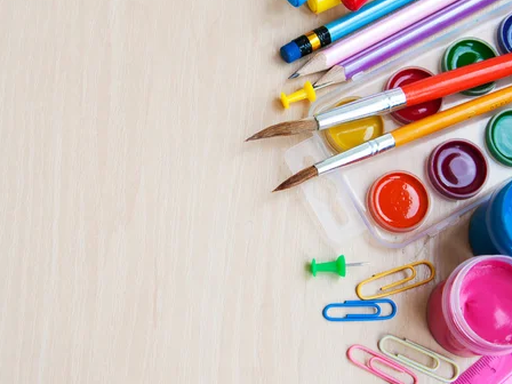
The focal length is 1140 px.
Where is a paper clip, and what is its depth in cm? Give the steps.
Pixel: (396, 282)
Endpoints: (357, 294), (433, 269)
Size in pixels = √((433 - 357)² + (294 - 269)²) = 80 px
Physical size ≈ 3.0 cm
Depth = focal length × physical size / size in pixels = 1140 × 3.0 / 80 = 42.8 cm
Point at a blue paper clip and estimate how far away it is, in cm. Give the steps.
Pixel: (361, 317)
Endpoints: (322, 312), (396, 309)
Size in pixels = √((396 - 322)² + (312 - 309)²) = 74 px
Physical size ≈ 2.7 cm
Depth = focal length × physical size / size in pixels = 1140 × 2.7 / 74 = 41.6 cm
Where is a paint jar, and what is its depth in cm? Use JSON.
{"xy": [486, 308], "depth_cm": 41.4}
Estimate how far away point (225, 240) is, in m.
0.417
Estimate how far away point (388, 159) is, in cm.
43.6
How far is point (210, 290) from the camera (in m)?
0.413
